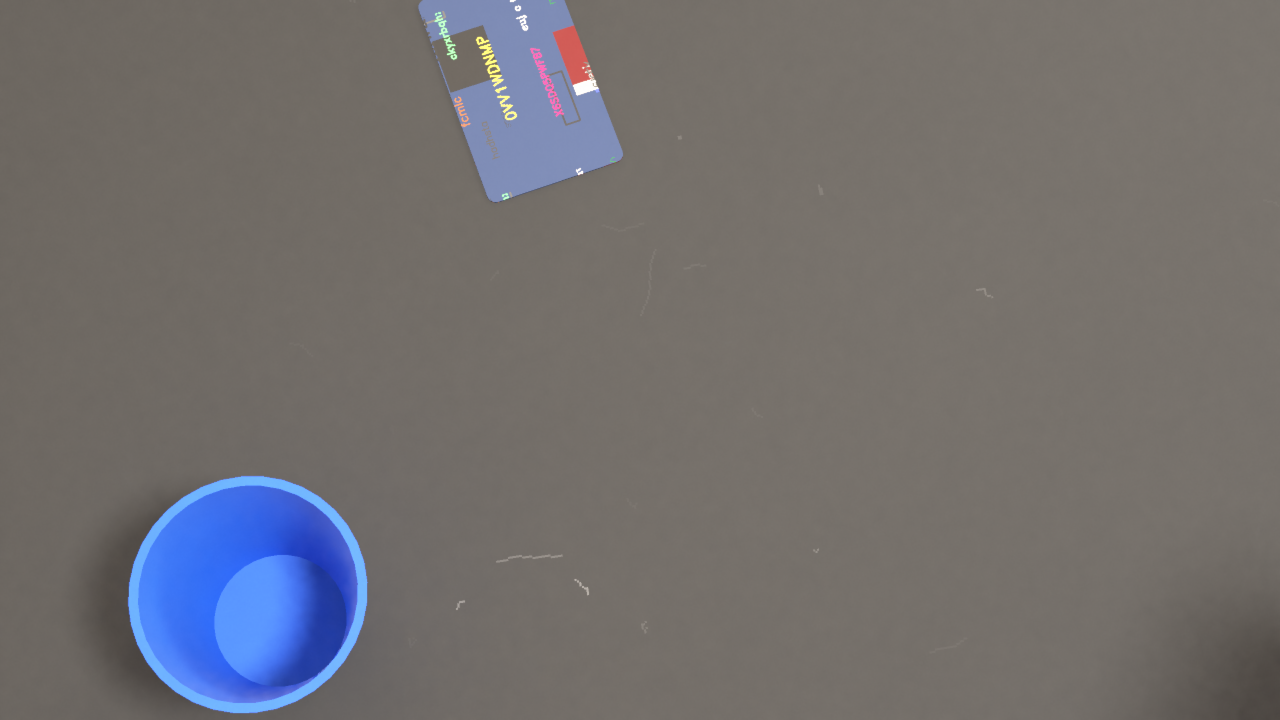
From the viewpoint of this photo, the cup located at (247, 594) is 73.1 centimetres away.
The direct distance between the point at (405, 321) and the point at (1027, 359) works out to 23.2 centimetres.
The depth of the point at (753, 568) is 74.5 centimetres.
